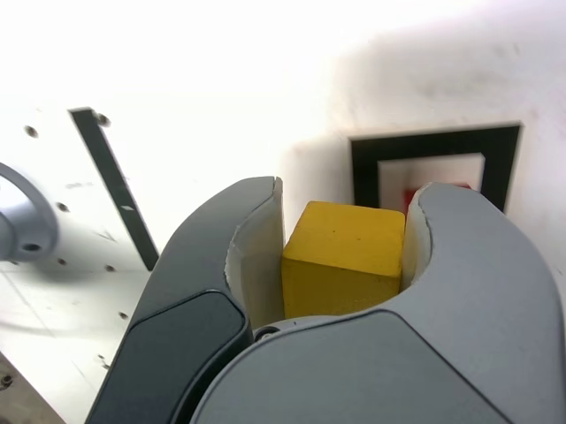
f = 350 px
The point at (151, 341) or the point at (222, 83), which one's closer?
the point at (151, 341)
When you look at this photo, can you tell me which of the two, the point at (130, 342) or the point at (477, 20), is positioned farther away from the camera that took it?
the point at (477, 20)
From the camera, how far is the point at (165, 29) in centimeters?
approximately 20.1 cm
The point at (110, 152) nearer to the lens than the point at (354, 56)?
no
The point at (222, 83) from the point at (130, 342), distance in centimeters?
approximately 17.9 cm
